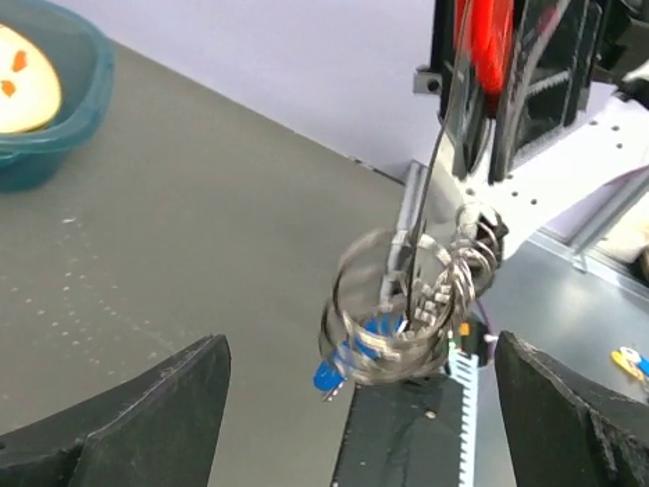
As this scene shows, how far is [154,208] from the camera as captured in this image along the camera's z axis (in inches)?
22.71

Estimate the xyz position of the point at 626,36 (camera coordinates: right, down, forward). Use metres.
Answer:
(0.171, -0.117, 0.303)

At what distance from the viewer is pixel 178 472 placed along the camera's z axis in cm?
10.8

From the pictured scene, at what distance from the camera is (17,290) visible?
0.456m

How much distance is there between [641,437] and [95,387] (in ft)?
1.383

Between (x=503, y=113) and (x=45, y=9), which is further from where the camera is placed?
(x=45, y=9)

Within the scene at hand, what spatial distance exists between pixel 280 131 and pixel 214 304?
1.077 ft

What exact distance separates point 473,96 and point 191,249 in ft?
1.382

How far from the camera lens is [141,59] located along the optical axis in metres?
0.759

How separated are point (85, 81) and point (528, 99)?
493 mm

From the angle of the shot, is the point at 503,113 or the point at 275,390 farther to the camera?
the point at 275,390

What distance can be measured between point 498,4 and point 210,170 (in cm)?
50.7

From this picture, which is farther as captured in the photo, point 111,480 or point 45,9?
point 45,9

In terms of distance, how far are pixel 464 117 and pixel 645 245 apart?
0.847 metres

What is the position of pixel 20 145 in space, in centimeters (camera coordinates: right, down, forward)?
(-24.8, -7.9, 46.0)

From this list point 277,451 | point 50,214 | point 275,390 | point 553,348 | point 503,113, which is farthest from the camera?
point 553,348

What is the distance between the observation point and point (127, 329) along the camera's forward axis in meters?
0.467

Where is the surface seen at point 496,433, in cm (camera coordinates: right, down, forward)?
(17.6, 19.3, 53.2)

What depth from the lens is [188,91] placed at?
0.749 meters

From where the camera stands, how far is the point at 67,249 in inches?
19.73

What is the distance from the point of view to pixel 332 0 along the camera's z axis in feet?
2.341

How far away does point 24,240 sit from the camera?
49.2 centimetres

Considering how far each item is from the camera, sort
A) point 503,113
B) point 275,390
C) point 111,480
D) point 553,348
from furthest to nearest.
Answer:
point 553,348 > point 275,390 > point 503,113 > point 111,480
